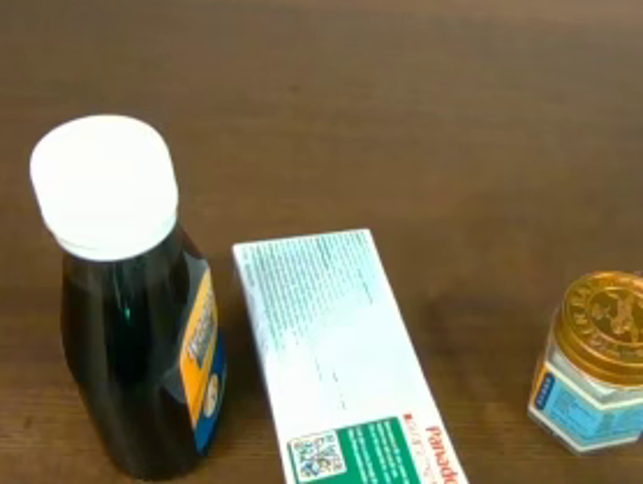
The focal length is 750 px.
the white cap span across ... 0.03m
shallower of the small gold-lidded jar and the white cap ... The white cap
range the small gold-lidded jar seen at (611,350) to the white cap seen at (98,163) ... 0.15m
